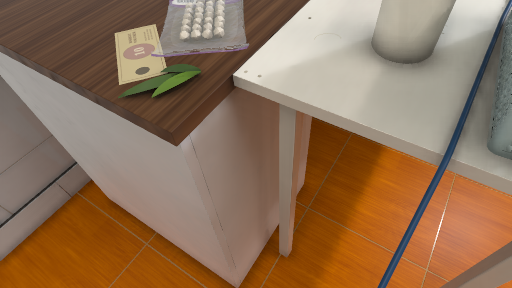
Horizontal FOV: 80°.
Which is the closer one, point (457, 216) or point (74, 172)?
point (457, 216)

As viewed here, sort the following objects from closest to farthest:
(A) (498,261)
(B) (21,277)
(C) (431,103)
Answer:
(C) (431,103), (A) (498,261), (B) (21,277)

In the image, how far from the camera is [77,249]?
100.5 cm

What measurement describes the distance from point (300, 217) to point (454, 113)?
2.499 ft

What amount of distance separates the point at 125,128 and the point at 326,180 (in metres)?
0.817

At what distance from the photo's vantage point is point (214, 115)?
41.4cm

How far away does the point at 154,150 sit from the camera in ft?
1.453

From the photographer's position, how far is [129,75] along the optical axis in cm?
39.7

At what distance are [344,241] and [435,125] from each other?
73.9cm

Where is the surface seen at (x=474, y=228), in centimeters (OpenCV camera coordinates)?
(69.3, 26.8, 97.2)

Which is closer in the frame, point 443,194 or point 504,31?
point 504,31

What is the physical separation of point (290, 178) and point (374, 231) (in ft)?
1.779

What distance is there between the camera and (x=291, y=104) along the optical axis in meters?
0.363

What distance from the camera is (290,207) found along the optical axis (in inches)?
27.21

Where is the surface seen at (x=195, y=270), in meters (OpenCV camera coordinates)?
(-0.186, 0.388, 0.941)

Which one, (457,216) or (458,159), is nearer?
(458,159)

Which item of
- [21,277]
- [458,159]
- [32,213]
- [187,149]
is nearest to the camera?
[458,159]

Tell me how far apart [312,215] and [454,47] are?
737 millimetres

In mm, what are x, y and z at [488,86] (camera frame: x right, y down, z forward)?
(262, -65, 346)

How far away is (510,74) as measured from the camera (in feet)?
0.997

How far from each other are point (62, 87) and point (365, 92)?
450mm

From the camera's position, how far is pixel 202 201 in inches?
19.13

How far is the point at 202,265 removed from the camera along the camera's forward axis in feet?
3.113
